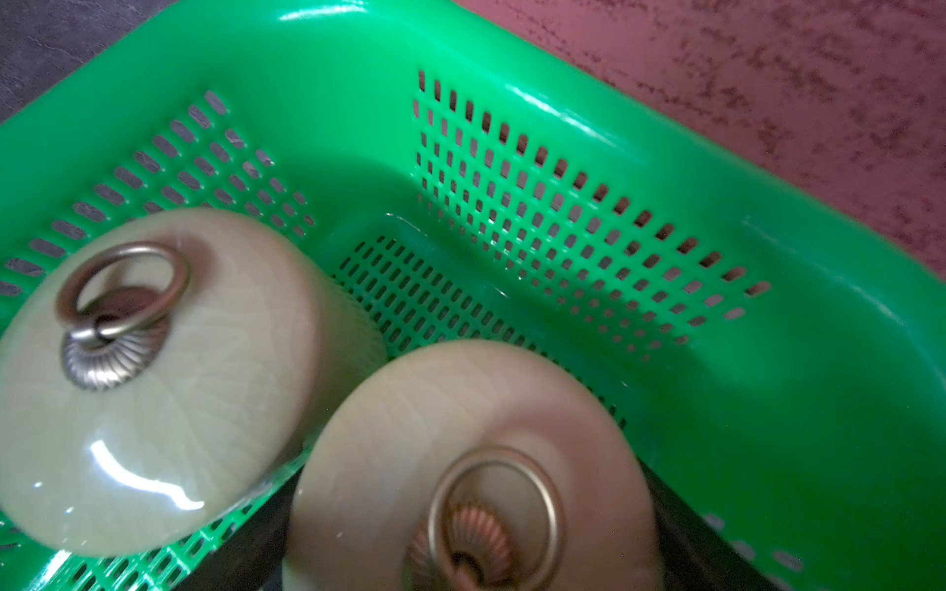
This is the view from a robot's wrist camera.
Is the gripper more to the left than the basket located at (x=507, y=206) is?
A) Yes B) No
A
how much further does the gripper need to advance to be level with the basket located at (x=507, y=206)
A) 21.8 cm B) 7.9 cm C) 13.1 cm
B
